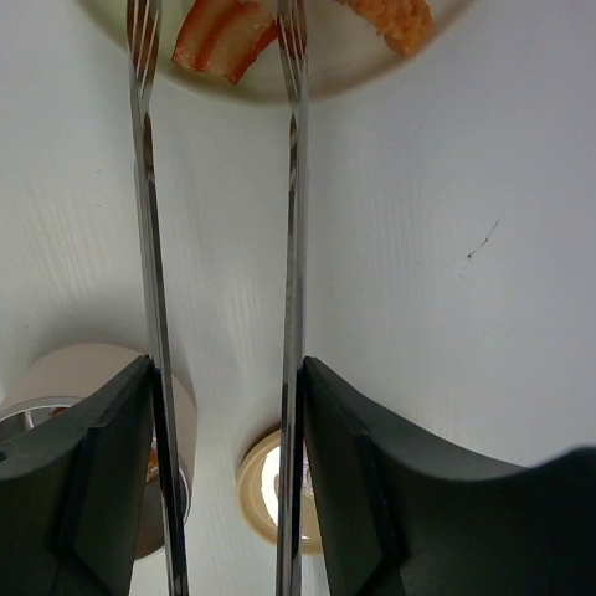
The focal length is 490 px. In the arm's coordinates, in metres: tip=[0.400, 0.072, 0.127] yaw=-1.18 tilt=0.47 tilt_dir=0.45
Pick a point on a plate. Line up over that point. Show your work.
Plate: pixel (349, 55)
Going straight down, the gripper lands at: (235, 251)
Offset right in the image ≈ 0.050 m
Offset up in the image ≈ 0.093 m
Image right, in the arm's axes = (cos(yaw), sin(yaw)) = (cos(-1.18), sin(-1.18)) = (0.381, -0.925)
Image up, in the arm's axes = (-sin(yaw), cos(yaw)) = (0.925, 0.381)
Move = offset right · image right + offset up · image up = 0.050 · (0.381, -0.925) + 0.093 · (0.925, 0.381) = (0.105, -0.011) m
Target = tip + move = (0.400, 0.072) + (0.105, -0.011) = (0.505, 0.061) m
Distance to move = √(0.105² + (-0.011)²) = 0.106 m
Already lined up (within 0.02 m)? 0.106 ≥ 0.02, so no
